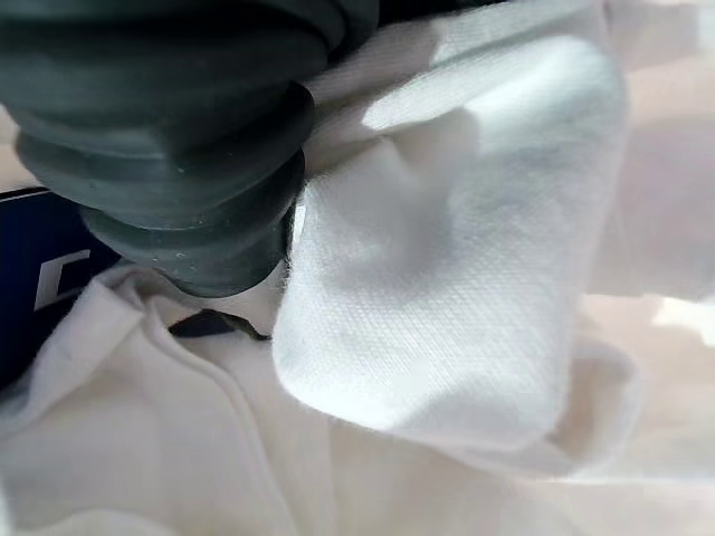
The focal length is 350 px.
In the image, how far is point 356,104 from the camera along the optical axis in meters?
0.064

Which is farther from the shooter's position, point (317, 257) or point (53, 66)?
point (317, 257)

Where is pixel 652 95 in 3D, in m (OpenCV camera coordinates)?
(0.086, -0.052, 0.097)

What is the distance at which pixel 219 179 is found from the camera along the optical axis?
0.169 ft

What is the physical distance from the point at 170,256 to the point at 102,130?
0.071 feet

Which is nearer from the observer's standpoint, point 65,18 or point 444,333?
point 65,18

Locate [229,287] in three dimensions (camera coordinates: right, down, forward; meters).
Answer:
(-0.025, 0.001, 0.079)

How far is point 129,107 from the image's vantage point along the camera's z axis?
0.135 ft

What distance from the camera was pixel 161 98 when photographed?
0.041 meters

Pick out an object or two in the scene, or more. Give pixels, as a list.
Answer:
- cloth [469,245]

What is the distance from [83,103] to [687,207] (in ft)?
0.499

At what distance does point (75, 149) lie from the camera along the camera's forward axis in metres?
0.050

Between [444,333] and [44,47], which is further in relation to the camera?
[444,333]

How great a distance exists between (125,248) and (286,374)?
0.117 ft

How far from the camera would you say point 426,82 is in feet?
0.195

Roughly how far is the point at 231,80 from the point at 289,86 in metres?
0.024

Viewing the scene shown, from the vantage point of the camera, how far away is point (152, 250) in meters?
0.060

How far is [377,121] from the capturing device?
6.4cm
